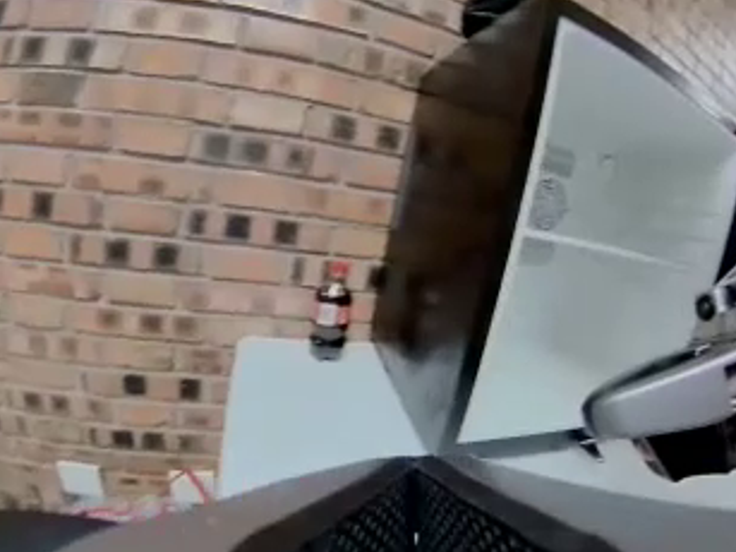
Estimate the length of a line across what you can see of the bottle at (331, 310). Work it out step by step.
Physical size ~ 15.1 cm
Edges: (325, 359), (338, 261)
Apparent size = sqrt((338 - 325)**2 + (359 - 261)**2) = 99 px
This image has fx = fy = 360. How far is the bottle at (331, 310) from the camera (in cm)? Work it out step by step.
Depth = focal length * physical size / apparent size = 360 * 15.1 / 99 = 54.9 cm
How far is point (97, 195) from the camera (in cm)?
44.8
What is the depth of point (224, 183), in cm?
50.8
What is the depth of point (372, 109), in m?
0.546
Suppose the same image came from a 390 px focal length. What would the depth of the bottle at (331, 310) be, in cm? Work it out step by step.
Depth = focal length * physical size / apparent size = 390 * 15.1 / 99 = 59.5 cm
